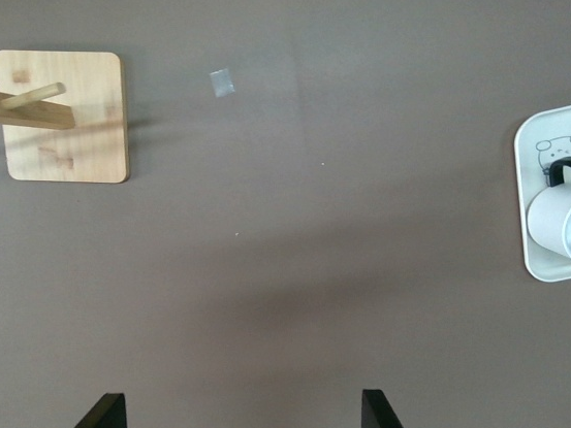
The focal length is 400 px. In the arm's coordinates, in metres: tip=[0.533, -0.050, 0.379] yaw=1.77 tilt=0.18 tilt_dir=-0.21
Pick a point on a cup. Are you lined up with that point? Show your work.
Cup: at (563, 214)
Spot straight below the gripper: (283, 225)
Gap right in the picture ≈ 0.314 m
Gap up in the picture ≈ 0.023 m
Picture right, in the arm's axes = (cos(yaw), sin(yaw)) = (cos(1.77), sin(1.77)) = (-0.198, 0.980)
Picture up, in the arm's axes = (-sin(yaw), cos(yaw)) = (-0.980, -0.198)
Move = gap right × picture right + gap up × picture up = 0.314 × (-0.198, 0.980) + 0.023 × (-0.980, -0.198) = (-0.085, 0.303) m
Goal = tip + move = (0.533, -0.050) + (-0.085, 0.303) = (0.448, 0.253) m
Distance to move = √((-0.085)² + 0.303²) = 0.315 m
Lined up (within 0.02 m)? 0.315 ≥ 0.02, so no
